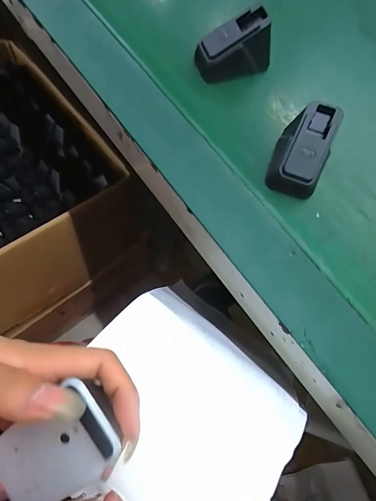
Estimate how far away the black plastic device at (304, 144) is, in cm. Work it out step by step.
Endpoints: (320, 103), (286, 195)
Physical span: about 8.2 cm
Span in the image = sqrt((320 - 286)^2 + (195 - 103)^2) = 98 px
Focal length: about 310 px
Depth = focal length * physical span / span in the image = 310 * 8.2 / 98 = 25.9 cm
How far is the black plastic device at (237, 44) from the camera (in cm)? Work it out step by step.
Endpoints: (249, 9), (248, 76)
Physical span: about 6.3 cm
Span in the image = sqrt((249 - 248)^2 + (76 - 9)^2) = 67 px
Depth = focal length * physical span / span in the image = 310 * 6.3 / 67 = 29.1 cm
